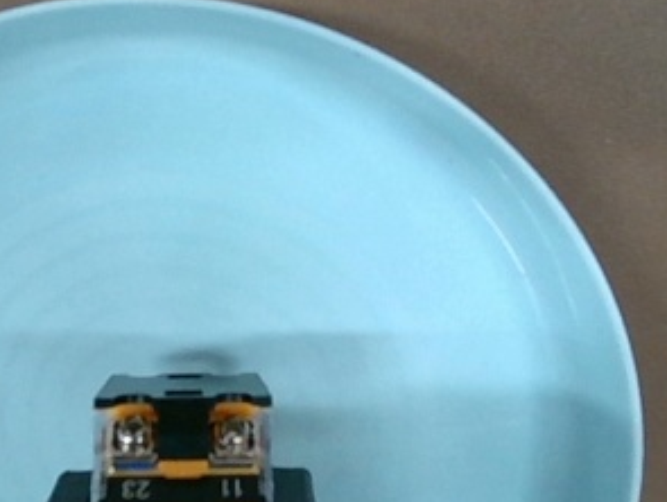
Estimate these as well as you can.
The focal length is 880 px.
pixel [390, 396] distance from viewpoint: 18.4 cm.
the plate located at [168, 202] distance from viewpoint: 16.8 cm.
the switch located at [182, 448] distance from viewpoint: 14.1 cm.
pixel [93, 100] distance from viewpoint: 15.9 cm.
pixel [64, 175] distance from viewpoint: 16.5 cm.
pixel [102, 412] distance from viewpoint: 14.3 cm.
